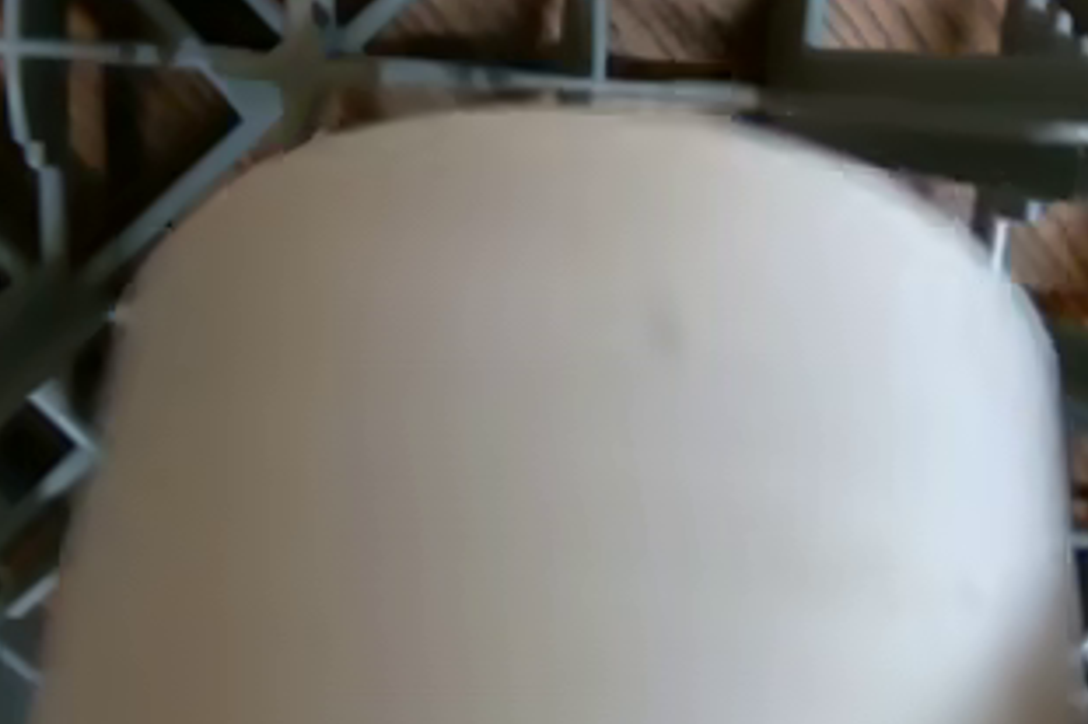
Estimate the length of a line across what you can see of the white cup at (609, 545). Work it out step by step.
Physical size ≈ 6.9 cm
Edges: (71, 545), (1065, 545)
Apparent size = 1065 − 71 = 994 px
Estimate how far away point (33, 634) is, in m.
0.177
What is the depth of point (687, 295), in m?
0.070
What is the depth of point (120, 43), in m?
0.156
